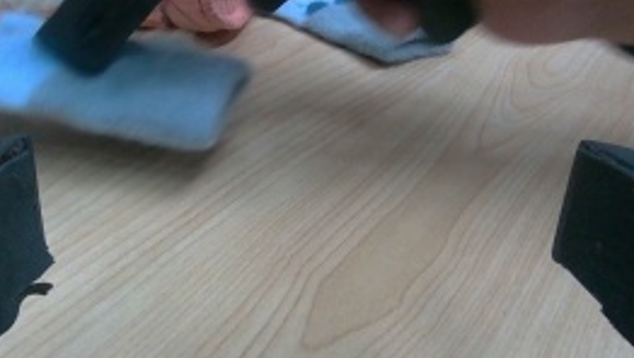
How far off is point (460, 264) from point (156, 52) (cm)?
13.6
Which of point (521, 204) and point (460, 264) is at the greater distance from the camera?
point (521, 204)
Which is at a greater distance from the camera, point (202, 66) or point (284, 107)?
point (284, 107)
In this picture, how far from the camera is point (156, 52) (cm)?
20.0
what depth is point (376, 189) at
Give it in cm.
20.7
i need the depth for point (376, 170)
Give it in cm.
21.6
